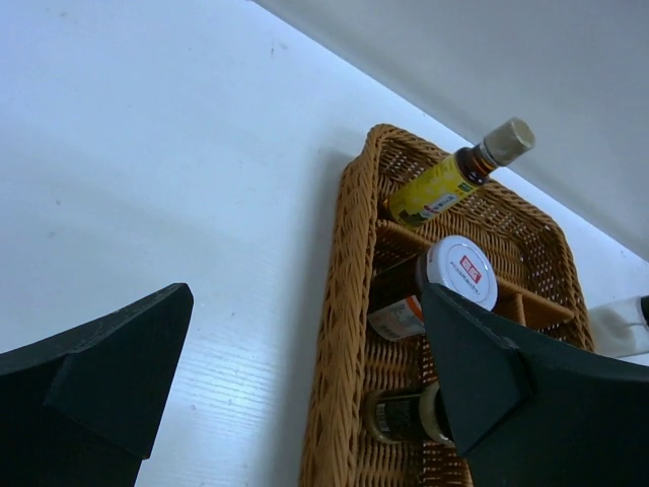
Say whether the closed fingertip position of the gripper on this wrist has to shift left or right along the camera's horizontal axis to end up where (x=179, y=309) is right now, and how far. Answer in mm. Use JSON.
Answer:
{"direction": "left", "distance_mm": 44}

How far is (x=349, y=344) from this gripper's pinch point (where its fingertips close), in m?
0.123

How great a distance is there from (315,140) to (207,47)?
5.59 inches

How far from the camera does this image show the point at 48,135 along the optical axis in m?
0.279

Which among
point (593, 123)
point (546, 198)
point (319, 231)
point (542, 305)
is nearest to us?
point (319, 231)

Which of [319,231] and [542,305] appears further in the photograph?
[542,305]

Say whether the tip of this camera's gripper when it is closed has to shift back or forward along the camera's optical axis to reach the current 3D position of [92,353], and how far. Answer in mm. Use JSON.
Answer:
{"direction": "back", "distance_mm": 62}

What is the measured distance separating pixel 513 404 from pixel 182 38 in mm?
421

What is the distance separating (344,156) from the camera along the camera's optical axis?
0.428m

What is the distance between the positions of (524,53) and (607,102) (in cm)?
14.2

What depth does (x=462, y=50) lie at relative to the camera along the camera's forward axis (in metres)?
0.497

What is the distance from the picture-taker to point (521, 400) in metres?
0.077

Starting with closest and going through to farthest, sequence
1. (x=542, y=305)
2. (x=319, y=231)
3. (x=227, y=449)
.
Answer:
(x=227, y=449), (x=319, y=231), (x=542, y=305)

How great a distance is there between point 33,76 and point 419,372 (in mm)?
387

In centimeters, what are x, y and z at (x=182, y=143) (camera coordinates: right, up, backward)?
(-11.4, 8.9, -33.2)

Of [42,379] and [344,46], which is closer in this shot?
[42,379]

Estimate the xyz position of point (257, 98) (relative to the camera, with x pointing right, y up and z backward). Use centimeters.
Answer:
(-6.1, 15.1, -39.8)

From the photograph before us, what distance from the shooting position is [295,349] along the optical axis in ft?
1.008

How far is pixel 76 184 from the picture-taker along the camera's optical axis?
0.275 meters

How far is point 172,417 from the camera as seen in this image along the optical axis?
246 mm

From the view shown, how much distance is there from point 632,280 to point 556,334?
1.226 feet

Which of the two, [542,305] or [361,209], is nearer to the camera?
[361,209]

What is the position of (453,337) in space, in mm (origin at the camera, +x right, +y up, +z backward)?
(40, -26, -116)

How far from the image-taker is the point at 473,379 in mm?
101

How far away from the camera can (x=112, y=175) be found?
0.954ft

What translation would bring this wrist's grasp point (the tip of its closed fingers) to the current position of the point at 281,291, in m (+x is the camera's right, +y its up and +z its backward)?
(-0.024, -0.018, -0.172)

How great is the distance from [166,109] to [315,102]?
170 mm
